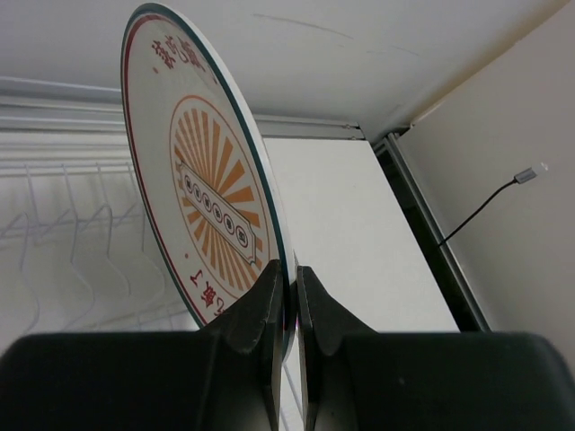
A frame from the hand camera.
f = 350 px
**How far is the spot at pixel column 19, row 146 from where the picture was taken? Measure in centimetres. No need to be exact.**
Around 34 centimetres.

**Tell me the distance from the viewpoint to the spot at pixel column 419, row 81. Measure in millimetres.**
Looks like 745 millimetres.

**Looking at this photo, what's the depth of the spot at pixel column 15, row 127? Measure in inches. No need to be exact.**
It's roughly 14 inches from the lens.

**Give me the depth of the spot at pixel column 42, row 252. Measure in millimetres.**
317 millimetres, roughly.

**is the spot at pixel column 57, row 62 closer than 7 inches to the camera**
no

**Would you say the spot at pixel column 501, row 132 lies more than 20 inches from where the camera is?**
yes

